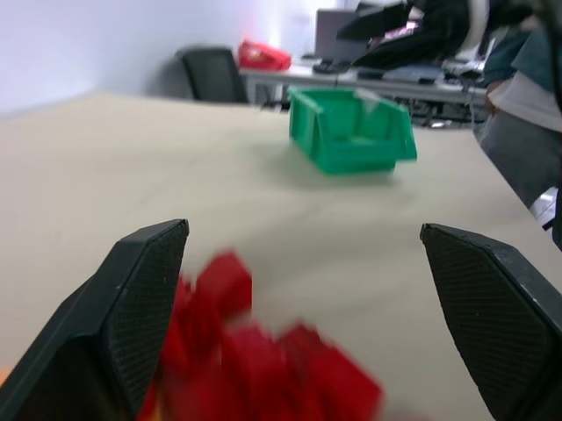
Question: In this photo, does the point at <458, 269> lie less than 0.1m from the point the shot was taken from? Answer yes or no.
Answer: yes

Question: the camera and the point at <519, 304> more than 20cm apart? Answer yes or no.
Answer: no

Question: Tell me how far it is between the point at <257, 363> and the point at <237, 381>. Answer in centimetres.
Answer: 1.3cm

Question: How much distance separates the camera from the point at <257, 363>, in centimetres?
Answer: 15.4cm

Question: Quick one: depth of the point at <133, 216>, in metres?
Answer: 0.324m

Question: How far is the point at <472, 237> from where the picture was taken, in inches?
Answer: 3.2in

